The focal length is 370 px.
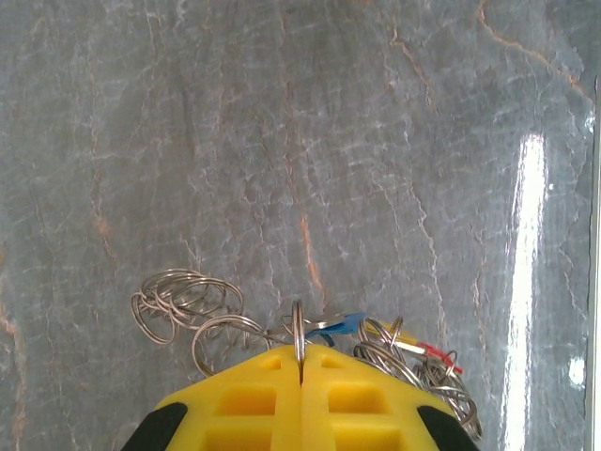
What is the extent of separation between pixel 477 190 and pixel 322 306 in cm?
13.5

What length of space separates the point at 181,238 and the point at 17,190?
0.168 m

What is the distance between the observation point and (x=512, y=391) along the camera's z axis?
0.231 metres

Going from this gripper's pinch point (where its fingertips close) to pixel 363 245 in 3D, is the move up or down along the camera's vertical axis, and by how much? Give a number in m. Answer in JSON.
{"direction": "up", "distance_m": 0.021}

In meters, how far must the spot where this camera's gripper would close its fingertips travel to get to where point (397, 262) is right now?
0.178

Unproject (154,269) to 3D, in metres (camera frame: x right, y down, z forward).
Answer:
(-0.111, 0.034, 0.289)

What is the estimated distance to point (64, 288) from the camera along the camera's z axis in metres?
0.300

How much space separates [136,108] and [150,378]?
0.222 m

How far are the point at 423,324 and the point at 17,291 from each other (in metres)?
0.326

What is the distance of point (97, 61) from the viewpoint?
33.4 cm

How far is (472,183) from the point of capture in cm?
25.8

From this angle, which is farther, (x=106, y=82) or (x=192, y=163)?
(x=106, y=82)

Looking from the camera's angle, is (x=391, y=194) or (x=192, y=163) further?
(x=192, y=163)

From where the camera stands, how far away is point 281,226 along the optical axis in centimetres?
27.7

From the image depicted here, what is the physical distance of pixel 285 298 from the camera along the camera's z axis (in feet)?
0.875

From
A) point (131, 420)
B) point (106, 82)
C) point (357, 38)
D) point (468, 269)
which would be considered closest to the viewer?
point (468, 269)

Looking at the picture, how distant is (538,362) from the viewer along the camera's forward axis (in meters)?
0.232

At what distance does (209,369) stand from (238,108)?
7.99 inches

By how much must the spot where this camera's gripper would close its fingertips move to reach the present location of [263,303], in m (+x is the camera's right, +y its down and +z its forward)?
(-0.025, 0.022, 0.175)

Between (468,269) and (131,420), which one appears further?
(131,420)

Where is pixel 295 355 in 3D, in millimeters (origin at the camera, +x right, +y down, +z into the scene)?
(0, 29, 84)

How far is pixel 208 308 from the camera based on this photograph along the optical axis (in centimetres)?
27.7

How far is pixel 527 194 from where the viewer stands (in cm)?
25.0

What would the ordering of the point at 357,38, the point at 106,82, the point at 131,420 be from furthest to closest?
the point at 106,82 > the point at 357,38 > the point at 131,420

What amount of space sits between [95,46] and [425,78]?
0.967 ft

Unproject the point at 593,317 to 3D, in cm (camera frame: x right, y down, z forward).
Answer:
(18.8, 5.7, 23.1)

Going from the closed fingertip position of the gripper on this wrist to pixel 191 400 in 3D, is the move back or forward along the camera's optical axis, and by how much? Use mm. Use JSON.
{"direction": "back", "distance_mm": 29}
